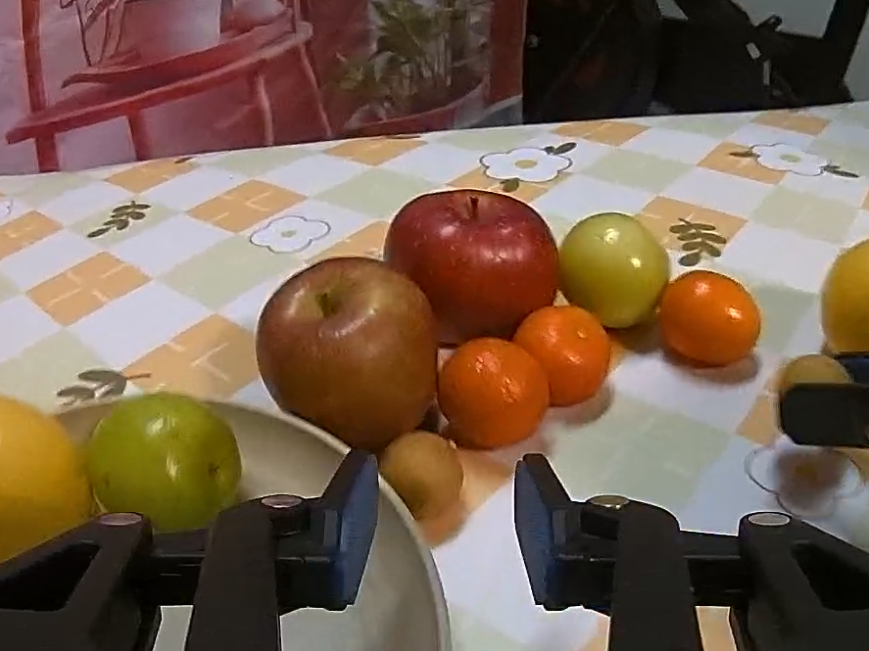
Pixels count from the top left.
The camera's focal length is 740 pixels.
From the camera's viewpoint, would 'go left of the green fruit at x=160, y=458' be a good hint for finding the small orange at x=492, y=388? no
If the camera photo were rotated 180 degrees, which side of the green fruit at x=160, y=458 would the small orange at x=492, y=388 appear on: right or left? left
